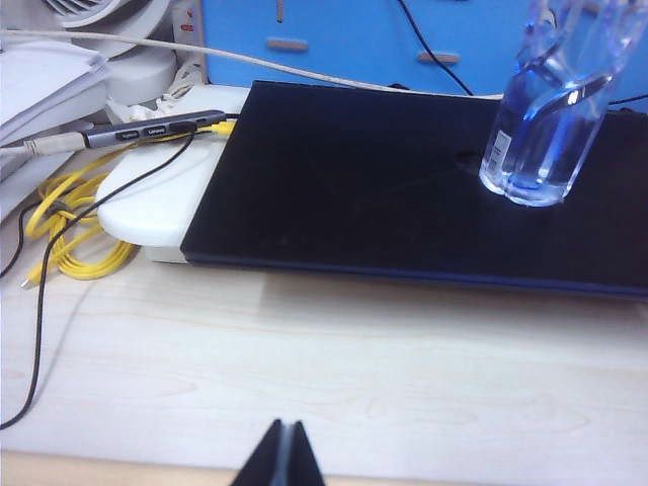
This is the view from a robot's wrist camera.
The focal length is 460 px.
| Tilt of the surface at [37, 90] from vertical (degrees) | 84 degrees |
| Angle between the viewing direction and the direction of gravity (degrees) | 52 degrees |
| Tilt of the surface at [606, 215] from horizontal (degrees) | 2 degrees |
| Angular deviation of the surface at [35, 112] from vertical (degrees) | 14 degrees |
